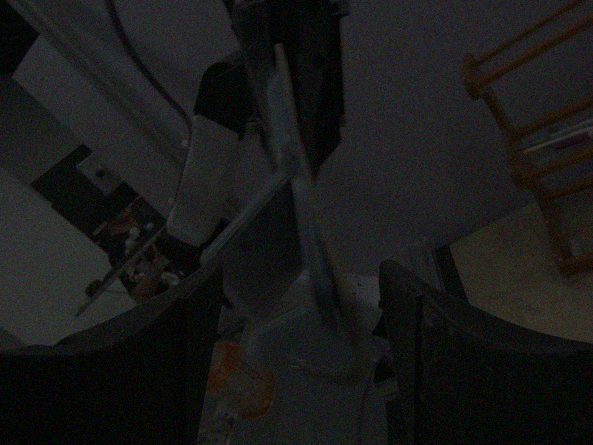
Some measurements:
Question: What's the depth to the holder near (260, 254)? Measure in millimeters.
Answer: I'd say 165 mm.

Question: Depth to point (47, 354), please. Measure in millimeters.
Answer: About 48 mm from the camera.

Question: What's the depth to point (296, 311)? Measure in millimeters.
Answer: Close to 953 mm.

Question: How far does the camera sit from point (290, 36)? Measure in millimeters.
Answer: The depth is 242 mm.

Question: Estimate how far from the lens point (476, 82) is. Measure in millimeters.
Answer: Roughly 462 mm.

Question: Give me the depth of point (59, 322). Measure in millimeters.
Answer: It's about 2397 mm away.

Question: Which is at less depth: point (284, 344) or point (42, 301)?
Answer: Should be point (284, 344).

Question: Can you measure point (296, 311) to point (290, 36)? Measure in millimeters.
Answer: I get 792 mm.

